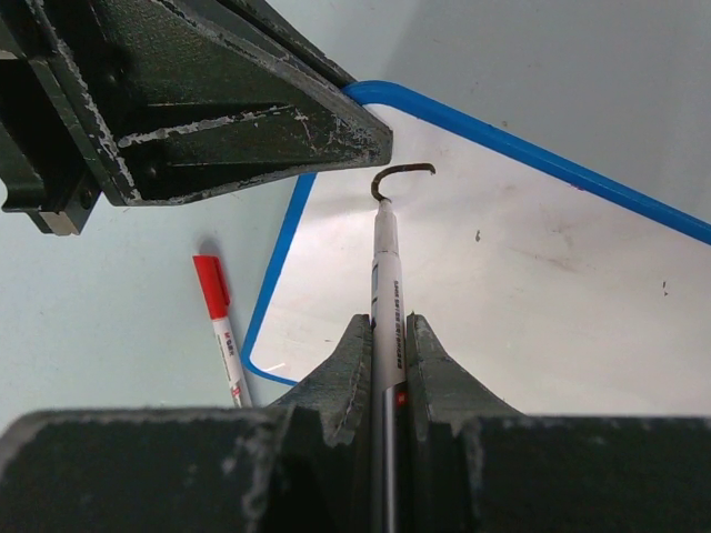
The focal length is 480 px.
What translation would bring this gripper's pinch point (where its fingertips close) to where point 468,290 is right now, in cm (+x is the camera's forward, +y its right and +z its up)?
(6.1, 3.9, 0.7)

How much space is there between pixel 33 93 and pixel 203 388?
229 millimetres

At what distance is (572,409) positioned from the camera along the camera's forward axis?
271 millimetres

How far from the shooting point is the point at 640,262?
18.2 centimetres

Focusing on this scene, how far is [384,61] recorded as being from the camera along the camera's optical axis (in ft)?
1.064

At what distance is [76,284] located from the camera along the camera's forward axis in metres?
0.305

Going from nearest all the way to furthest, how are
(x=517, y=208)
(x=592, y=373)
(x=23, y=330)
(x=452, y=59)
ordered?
1. (x=517, y=208)
2. (x=592, y=373)
3. (x=23, y=330)
4. (x=452, y=59)

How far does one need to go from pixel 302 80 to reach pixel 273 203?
0.618ft

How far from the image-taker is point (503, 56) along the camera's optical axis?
13.18 inches

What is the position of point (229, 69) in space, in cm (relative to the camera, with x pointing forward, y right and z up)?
(13.3, -3.4, 5.4)

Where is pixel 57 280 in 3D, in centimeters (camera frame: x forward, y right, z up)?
(30.3, -18.0, -0.8)

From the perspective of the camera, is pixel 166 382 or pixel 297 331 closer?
pixel 297 331

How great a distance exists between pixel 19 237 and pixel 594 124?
1.292 ft

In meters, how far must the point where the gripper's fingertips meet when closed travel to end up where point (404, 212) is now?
0.052

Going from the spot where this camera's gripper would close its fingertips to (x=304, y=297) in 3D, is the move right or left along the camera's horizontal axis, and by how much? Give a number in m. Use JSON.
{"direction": "left", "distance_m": 0.036}

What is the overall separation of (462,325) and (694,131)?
288mm

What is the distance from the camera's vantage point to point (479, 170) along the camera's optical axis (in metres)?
0.162

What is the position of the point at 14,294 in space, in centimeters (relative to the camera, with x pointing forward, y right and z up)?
(30.1, -20.3, -1.7)

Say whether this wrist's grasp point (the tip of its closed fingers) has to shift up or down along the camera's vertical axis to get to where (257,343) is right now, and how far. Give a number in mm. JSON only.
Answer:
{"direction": "down", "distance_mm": 25}

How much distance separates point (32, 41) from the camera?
0.110 m

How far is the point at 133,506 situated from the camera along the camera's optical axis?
32mm

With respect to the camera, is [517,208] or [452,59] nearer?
[517,208]

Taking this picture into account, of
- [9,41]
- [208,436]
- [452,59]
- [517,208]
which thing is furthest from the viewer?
[452,59]

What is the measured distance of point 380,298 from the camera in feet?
0.473

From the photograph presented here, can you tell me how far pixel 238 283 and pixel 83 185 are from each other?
18.3 centimetres

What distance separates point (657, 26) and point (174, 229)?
0.385 metres

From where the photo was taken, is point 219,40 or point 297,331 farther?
point 297,331
